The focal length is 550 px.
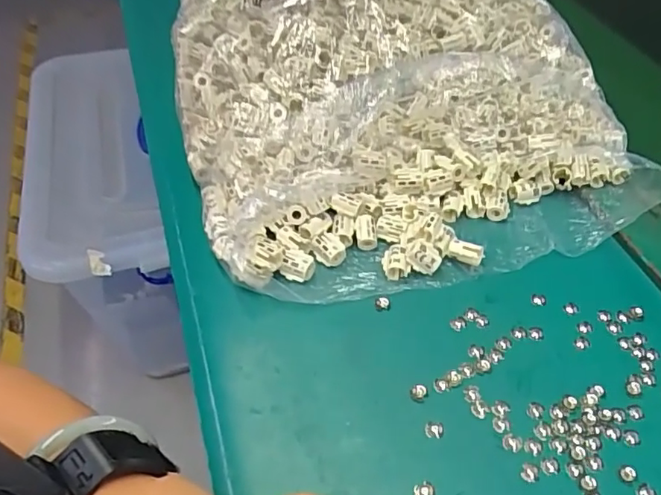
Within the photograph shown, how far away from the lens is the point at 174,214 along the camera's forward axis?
442 millimetres

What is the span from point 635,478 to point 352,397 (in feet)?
0.521

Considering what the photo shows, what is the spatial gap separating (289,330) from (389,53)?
0.241 meters

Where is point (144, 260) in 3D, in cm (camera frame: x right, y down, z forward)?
(-27.5, 2.5, 90.0)

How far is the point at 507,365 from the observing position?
320mm

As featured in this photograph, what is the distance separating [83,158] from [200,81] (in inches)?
27.68

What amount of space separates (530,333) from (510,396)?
0.049 metres

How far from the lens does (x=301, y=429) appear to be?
299 millimetres

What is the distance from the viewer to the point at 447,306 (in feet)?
1.153

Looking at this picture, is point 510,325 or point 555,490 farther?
point 510,325

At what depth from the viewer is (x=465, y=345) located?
1.080ft

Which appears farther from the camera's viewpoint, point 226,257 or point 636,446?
point 226,257

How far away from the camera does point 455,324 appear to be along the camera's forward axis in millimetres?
341

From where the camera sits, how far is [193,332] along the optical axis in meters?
0.355

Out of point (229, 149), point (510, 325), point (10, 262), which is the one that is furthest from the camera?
point (10, 262)

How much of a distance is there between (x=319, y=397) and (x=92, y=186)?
2.728 ft

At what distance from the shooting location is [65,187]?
1.032 meters

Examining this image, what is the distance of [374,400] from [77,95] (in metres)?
1.088

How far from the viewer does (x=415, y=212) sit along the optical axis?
0.385 meters

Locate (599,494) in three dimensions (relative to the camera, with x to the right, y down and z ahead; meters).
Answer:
(0.139, 0.129, 0.260)

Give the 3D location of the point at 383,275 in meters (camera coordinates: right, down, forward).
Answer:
(0.037, 0.020, 0.367)

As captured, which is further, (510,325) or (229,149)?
(229,149)

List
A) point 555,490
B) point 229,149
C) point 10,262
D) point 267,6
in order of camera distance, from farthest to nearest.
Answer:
point 10,262 > point 267,6 > point 229,149 > point 555,490
